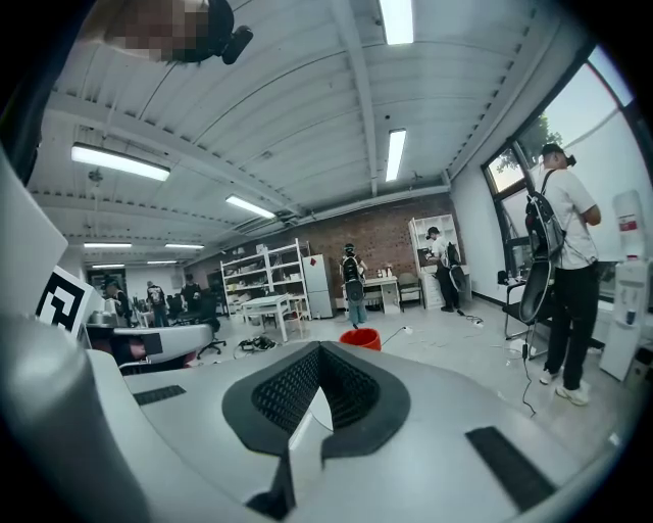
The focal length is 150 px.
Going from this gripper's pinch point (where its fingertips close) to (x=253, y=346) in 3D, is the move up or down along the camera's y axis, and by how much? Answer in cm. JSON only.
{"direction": "down", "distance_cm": 121.6}

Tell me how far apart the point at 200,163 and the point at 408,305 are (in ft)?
14.10

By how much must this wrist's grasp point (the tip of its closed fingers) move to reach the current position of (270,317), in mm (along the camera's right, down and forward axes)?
(-1287, 1243, 3506)

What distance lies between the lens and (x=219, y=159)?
1542 mm

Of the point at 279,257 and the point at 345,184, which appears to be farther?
the point at 279,257

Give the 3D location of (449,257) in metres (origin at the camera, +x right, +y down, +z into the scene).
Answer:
(2.107, -0.117, 2.149)

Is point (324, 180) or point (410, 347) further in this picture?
point (324, 180)

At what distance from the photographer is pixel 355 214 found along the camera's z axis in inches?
141.64

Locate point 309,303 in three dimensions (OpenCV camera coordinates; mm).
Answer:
(-301, 876, 3393)

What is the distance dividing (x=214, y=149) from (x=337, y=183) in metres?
2.18

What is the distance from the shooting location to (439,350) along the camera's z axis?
52.75 inches

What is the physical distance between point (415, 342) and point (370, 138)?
258.7 cm

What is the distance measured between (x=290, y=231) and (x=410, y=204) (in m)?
3.15

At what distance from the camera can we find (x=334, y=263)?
149.03 inches

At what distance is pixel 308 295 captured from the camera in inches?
133.90

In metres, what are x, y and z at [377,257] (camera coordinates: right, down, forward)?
(1.244, -0.161, 3.441)

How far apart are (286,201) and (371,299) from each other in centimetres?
287.3

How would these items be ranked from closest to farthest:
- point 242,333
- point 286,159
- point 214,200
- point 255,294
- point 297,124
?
1. point 297,124
2. point 286,159
3. point 214,200
4. point 242,333
5. point 255,294

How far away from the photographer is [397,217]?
328.1 cm

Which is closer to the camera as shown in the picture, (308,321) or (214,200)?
(214,200)

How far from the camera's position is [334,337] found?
2.32 m

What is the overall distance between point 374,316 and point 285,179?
10.055 ft

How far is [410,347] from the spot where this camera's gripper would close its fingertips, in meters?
2.05

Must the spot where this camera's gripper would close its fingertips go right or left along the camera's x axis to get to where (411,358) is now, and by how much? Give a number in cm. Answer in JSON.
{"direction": "right", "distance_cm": 97.4}

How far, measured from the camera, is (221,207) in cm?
276.2

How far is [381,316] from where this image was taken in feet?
9.32

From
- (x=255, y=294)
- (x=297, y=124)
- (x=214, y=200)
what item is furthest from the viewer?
(x=255, y=294)
